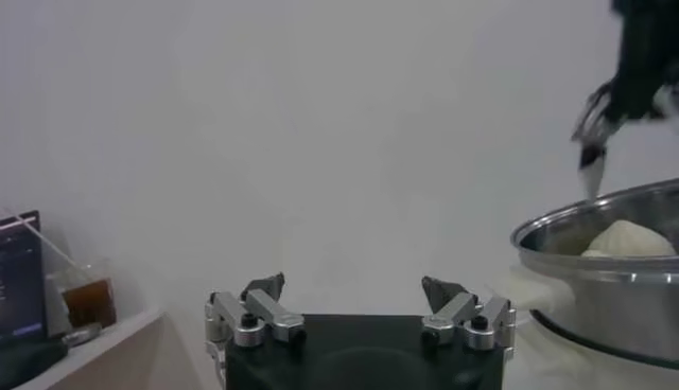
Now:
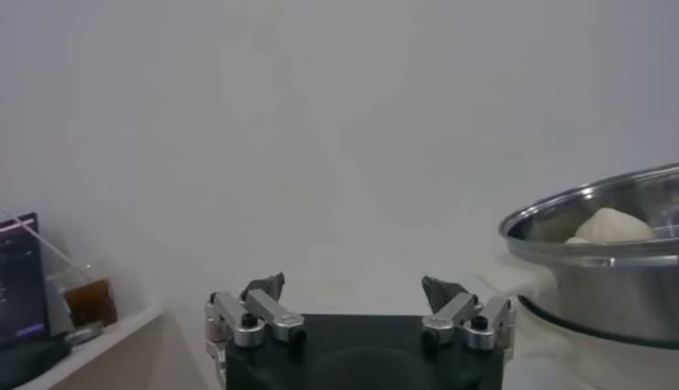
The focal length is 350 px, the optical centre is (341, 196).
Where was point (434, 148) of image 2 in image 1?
[442, 155]
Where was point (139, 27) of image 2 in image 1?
[147, 26]
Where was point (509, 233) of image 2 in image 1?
[522, 244]
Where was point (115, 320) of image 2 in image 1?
[113, 322]
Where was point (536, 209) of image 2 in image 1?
[549, 219]
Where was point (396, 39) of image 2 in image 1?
[406, 44]
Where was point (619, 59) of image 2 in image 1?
hidden
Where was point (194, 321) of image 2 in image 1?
[194, 325]
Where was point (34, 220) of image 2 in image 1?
[36, 218]
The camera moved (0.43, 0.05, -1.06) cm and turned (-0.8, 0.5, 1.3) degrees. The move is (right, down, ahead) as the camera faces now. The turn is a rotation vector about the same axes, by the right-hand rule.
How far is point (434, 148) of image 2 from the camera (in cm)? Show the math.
Same point in image 1: (442, 155)
Lens distortion: small
Without the rotation = (442, 155) rotated by (0.8, -0.5, -1.3) degrees = (438, 148)
Disparity in x = 438 - 434 = 4 px, too small to triangulate
Depth ≈ 64.2 cm
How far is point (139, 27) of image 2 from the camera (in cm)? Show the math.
Same point in image 1: (147, 26)
Lens distortion: small
Without the rotation = (147, 26) rotated by (0.8, -0.5, -1.3) degrees = (138, 24)
Disparity in y = 24 - 27 = -3 px, too small to triangulate
Depth ≈ 65.9 cm
